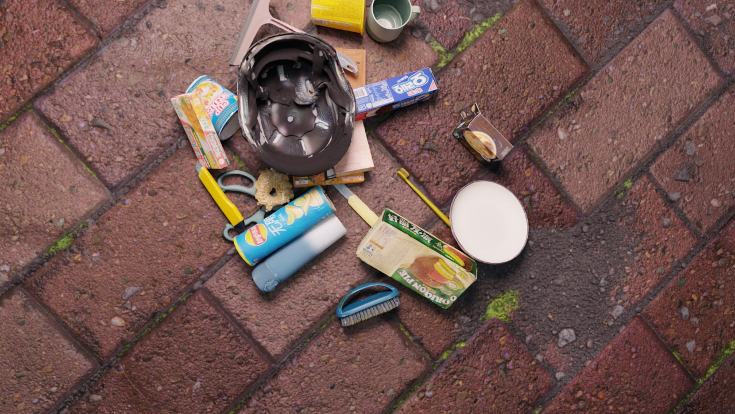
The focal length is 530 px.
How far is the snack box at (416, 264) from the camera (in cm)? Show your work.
Opposite edges: (368, 231), (467, 289)
Real span parallel to the image plane ≈ 24.7 cm
Span in the image = √((467 - 368)² + (289 - 231)²) = 115 px
Depth = focal length · real span / span in the image = 530 · 24.7 / 115 = 113.8 cm
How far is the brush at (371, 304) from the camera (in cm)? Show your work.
Opposite edges: (336, 313), (397, 290)
Real span parallel to the image plane ≈ 14.4 cm
Span in the image = √((397 - 336)² + (313 - 290)²) = 65 px
Depth = focal length · real span / span in the image = 530 · 14.4 / 65 = 117.4 cm
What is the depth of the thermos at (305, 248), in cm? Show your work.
Opposite edges: (255, 284), (339, 219)
Real span parallel to the image plane ≈ 22.5 cm
Span in the image = √((339 - 255)² + (284 - 219)²) = 106 px
Depth = focal length · real span / span in the image = 530 · 22.5 / 106 = 112.5 cm
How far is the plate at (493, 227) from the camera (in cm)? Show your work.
Opposite edges: (489, 180), (489, 264)
Real span parallel to the image plane ≈ 18.6 cm
Span in the image = 264 - 180 = 84 px
Depth = focal length · real span / span in the image = 530 · 18.6 / 84 = 117.4 cm
